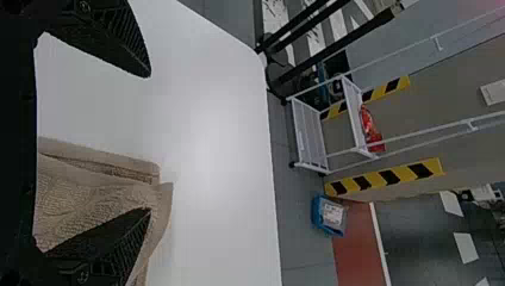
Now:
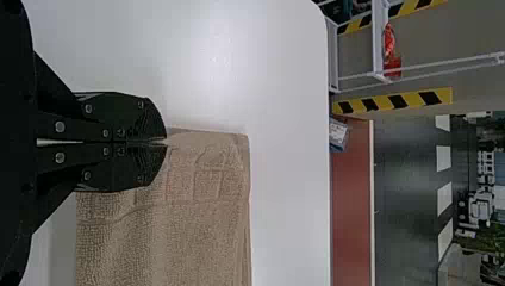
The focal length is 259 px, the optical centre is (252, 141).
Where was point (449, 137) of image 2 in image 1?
[465, 223]
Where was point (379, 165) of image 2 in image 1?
[391, 254]
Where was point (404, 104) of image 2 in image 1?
[396, 179]
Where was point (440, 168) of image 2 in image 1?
[466, 260]
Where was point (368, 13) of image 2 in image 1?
[344, 99]
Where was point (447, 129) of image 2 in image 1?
[459, 214]
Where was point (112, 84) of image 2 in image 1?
out of view
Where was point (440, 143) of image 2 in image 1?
[456, 230]
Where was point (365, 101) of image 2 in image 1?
[356, 180]
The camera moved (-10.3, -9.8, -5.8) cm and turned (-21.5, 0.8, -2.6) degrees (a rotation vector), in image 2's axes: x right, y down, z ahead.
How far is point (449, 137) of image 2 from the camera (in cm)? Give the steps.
In image 1: (465, 223)
Lens distortion: small
Without the rotation = (465, 223) rotated by (21.5, -0.8, 2.6) degrees = (447, 132)
Parallax in y = 132 - 137 = -5 px, too small to triangulate
Depth ≈ 657.3 cm
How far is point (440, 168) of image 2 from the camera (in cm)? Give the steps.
In image 1: (466, 260)
Lens distortion: small
Without the rotation = (466, 260) rotated by (21.5, -0.8, 2.6) degrees = (437, 163)
Parallax in y = 163 - 168 = -5 px, too small to triangulate
Depth ≈ 555.8 cm
